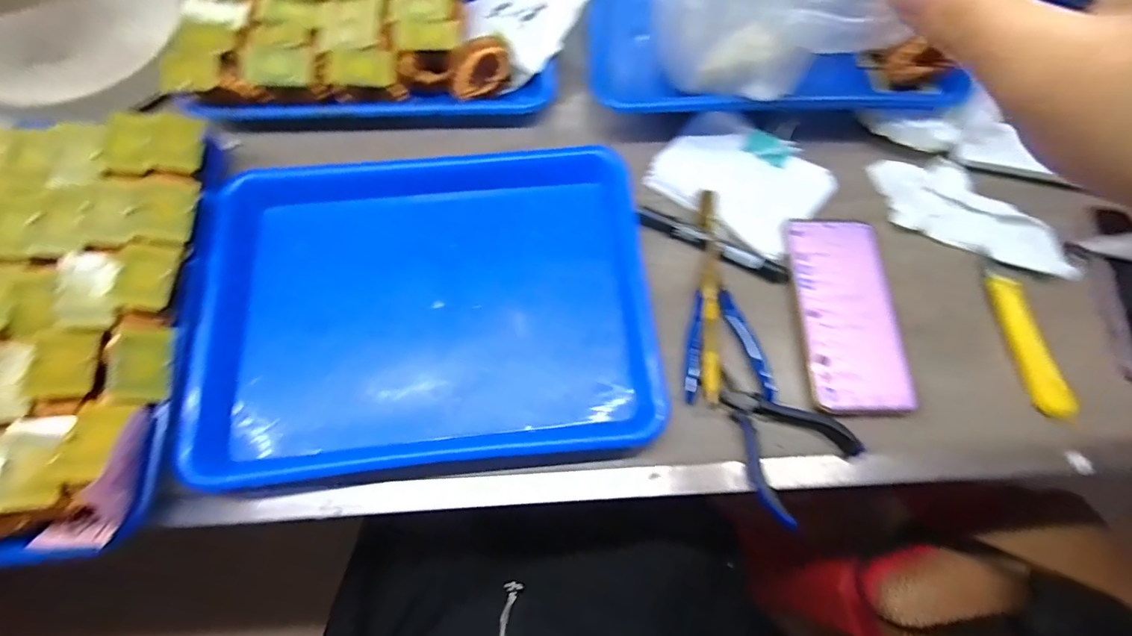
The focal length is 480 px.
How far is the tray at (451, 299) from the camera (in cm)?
38.1
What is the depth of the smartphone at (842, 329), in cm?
38.6
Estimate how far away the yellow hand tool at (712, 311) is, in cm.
38.1
